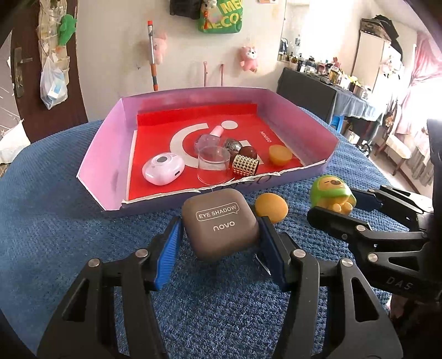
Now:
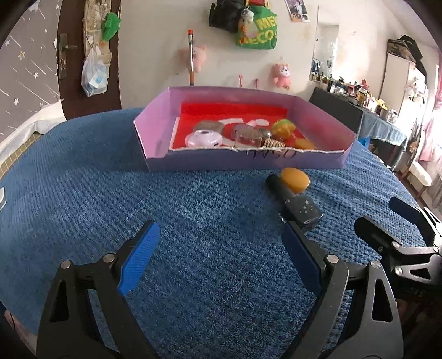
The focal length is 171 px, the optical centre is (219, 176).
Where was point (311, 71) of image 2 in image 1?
[279, 51]
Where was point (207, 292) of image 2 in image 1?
[194, 346]
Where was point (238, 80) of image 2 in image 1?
[203, 67]
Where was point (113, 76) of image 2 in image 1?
[74, 80]
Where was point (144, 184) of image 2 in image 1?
[108, 235]
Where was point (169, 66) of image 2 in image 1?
[130, 60]
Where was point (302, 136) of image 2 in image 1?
[276, 137]
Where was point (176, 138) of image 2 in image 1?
[133, 165]
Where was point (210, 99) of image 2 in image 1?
[169, 104]
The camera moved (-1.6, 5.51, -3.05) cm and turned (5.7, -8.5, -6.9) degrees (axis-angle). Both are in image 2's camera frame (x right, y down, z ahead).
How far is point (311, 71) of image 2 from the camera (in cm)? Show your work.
Match in image 1: (279, 51)
Lens distortion: too large to triangulate
Depth by eye ≈ 123.1 cm
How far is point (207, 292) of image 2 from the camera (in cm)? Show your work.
Match in image 1: (194, 346)
Lens distortion: too large to triangulate
Depth by eye ≈ 10.2 cm
